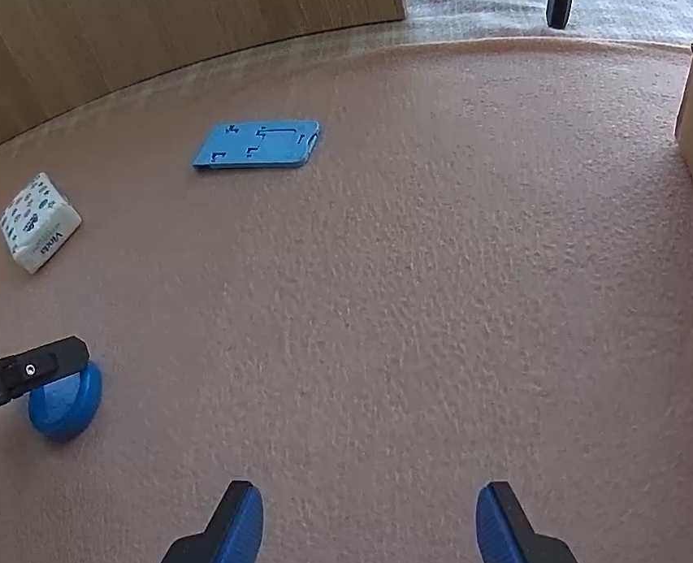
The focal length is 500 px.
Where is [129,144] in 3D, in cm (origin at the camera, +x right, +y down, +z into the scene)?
(-16.9, -11.3, 36.0)

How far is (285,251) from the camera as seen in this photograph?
0.250m

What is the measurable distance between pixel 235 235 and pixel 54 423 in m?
0.139

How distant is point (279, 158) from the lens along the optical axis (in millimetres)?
283

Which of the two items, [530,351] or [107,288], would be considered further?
[107,288]

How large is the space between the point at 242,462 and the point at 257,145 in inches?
7.36

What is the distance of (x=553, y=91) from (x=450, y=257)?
135 millimetres

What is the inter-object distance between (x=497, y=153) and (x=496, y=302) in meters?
0.089

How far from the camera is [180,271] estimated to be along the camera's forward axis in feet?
0.869

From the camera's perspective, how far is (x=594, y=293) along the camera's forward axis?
0.193 m

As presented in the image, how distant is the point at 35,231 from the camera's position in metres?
0.295

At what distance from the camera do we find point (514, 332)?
0.194 meters

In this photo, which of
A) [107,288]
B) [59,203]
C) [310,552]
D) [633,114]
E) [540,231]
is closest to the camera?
[310,552]

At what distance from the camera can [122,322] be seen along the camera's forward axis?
25.9 centimetres

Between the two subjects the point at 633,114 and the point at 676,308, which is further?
the point at 633,114

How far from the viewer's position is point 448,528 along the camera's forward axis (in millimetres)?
161

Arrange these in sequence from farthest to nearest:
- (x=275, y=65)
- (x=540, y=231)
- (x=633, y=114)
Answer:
(x=275, y=65) > (x=633, y=114) > (x=540, y=231)

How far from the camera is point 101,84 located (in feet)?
1.381

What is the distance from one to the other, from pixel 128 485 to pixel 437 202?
200mm

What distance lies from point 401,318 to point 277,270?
69mm

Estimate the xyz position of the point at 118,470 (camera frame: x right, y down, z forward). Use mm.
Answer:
(-112, 87, 211)

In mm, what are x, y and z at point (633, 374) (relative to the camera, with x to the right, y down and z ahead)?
(112, 33, 171)
